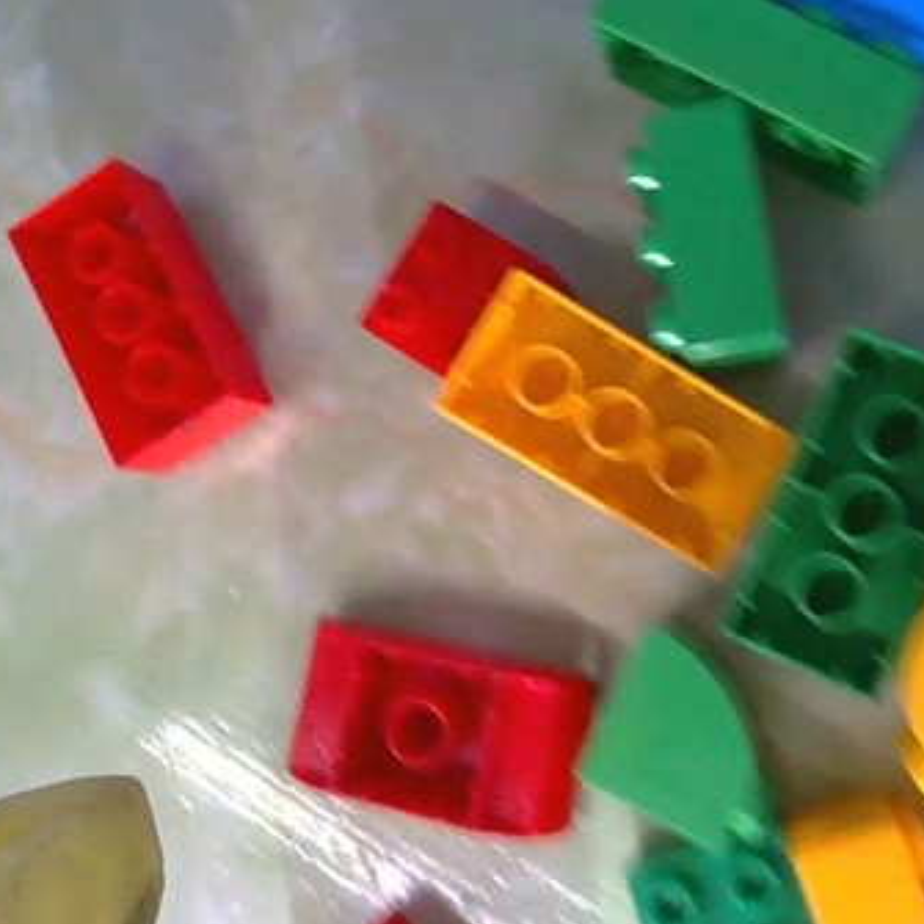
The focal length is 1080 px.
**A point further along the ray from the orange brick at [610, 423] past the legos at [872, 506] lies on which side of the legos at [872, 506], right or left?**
right

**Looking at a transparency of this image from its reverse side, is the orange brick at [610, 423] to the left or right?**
left

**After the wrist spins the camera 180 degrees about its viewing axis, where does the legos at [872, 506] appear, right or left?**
left

